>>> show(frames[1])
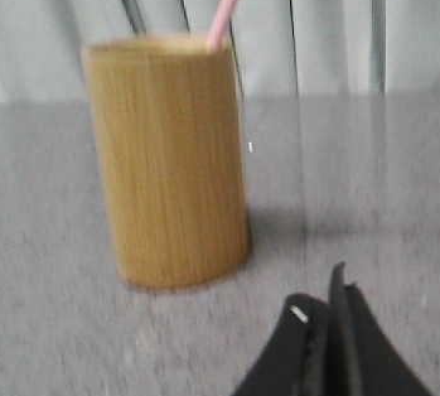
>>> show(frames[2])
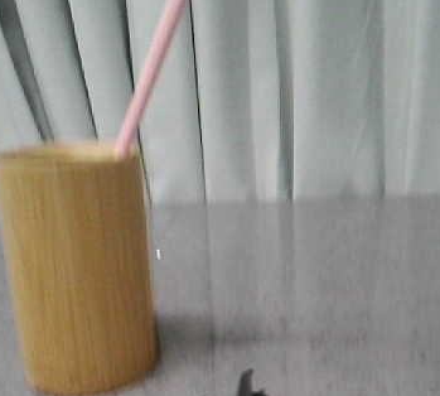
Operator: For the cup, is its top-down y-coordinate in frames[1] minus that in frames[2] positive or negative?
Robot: Negative.
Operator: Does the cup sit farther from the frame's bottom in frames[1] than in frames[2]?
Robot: Yes.
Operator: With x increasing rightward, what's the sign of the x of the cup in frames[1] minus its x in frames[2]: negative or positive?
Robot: Positive.
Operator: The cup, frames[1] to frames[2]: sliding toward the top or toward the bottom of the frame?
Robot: Toward the bottom.
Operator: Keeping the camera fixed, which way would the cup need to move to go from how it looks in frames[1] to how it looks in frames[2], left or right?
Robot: Left.
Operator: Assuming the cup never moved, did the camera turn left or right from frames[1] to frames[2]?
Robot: Right.
